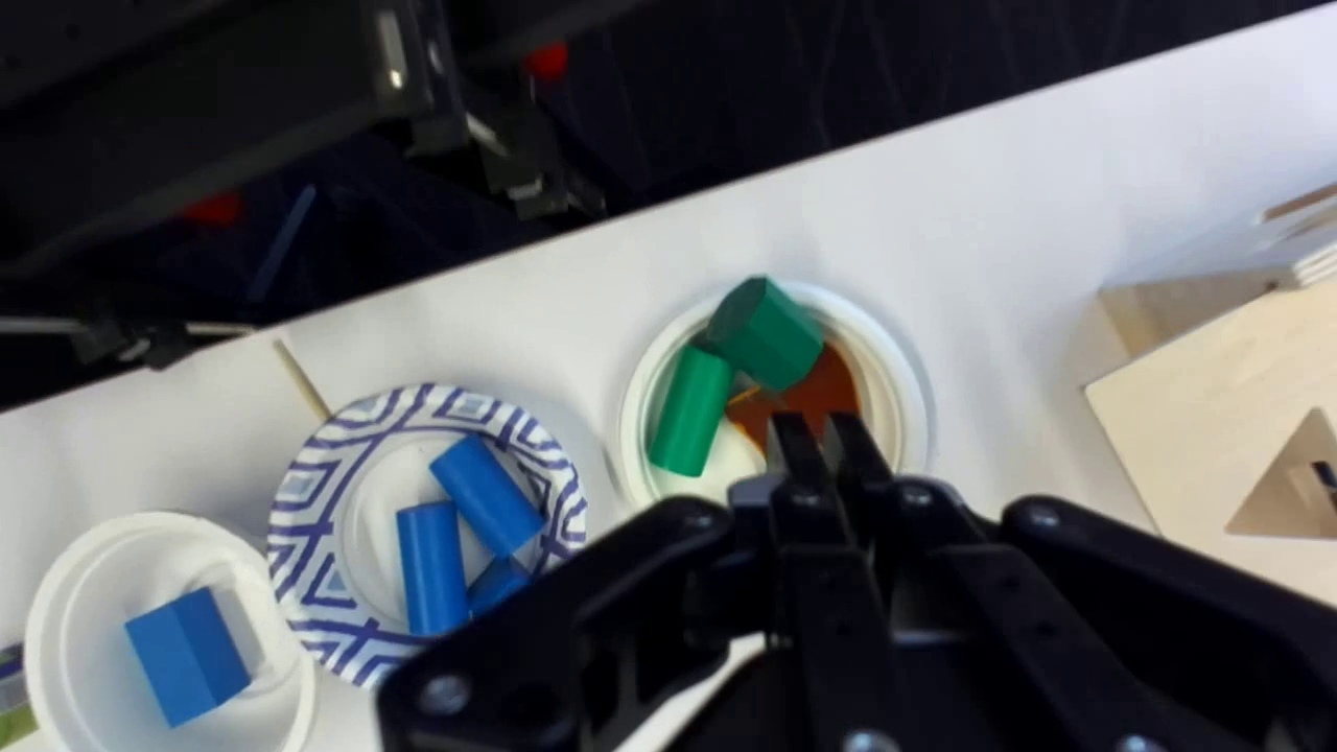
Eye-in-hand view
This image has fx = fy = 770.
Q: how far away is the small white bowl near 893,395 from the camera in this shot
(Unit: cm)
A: Around 37.9 cm.
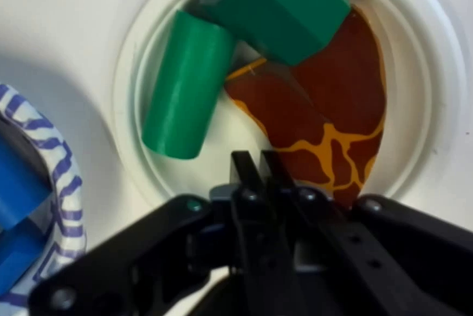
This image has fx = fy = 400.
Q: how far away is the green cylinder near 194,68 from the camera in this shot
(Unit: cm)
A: Around 17.0 cm.
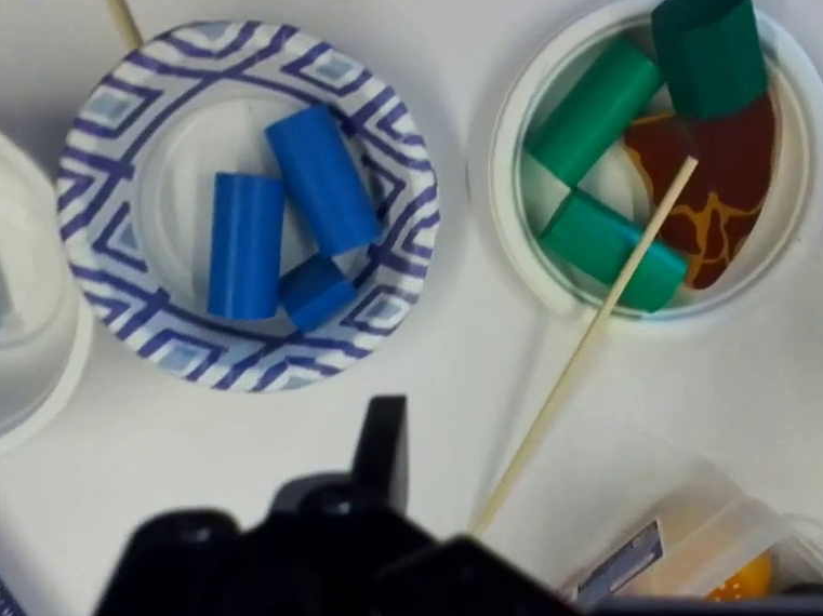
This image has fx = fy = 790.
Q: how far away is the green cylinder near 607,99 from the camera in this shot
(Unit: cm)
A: Around 33.1 cm.
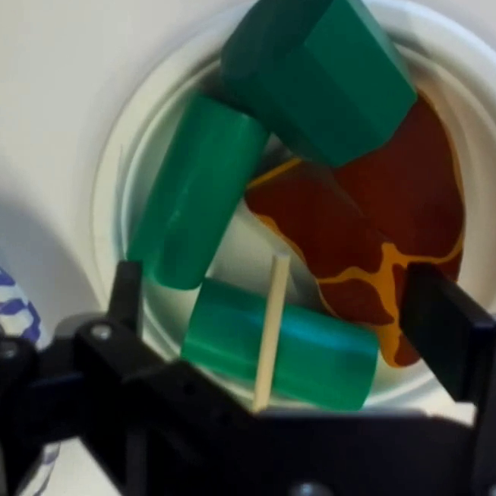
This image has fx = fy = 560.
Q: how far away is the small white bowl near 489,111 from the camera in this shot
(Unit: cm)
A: Around 17.6 cm.
